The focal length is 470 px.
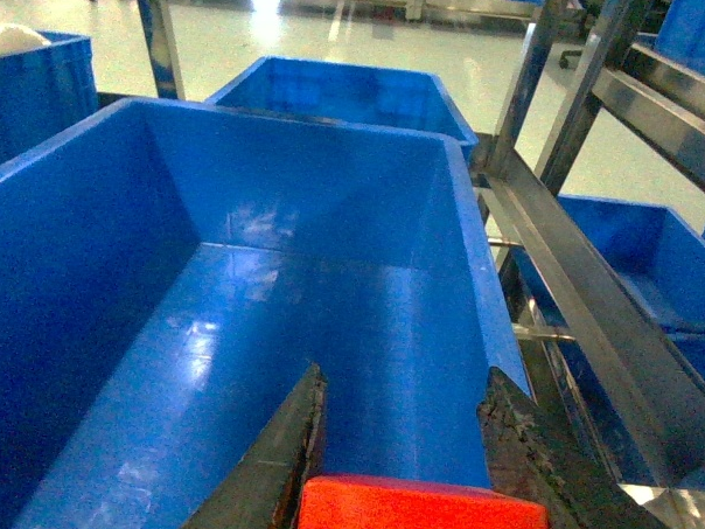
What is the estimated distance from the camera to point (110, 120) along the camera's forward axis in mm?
453

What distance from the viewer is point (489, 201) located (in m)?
0.91

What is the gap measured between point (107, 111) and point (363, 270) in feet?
1.03

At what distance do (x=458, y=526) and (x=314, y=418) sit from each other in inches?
1.26

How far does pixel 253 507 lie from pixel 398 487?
0.065ft

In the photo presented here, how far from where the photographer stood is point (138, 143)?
500 millimetres

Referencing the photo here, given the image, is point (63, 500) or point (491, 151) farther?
point (491, 151)

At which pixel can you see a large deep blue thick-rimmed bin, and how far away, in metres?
(270, 303), 0.509 metres

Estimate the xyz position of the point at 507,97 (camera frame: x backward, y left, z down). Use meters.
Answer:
(-0.872, -0.286, -0.308)

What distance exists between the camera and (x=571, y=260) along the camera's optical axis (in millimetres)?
633

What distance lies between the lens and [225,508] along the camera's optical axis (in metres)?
0.06

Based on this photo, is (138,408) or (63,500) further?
(138,408)

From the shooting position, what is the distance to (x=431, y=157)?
1.652 feet

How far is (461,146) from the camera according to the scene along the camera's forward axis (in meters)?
0.52

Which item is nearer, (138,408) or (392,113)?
(138,408)

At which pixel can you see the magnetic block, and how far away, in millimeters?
(420, 515), 61 millimeters

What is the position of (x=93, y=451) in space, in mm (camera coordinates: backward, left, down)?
(-347, 191, 139)

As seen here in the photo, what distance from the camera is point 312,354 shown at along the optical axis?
1.484 feet

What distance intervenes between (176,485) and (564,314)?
1.552ft
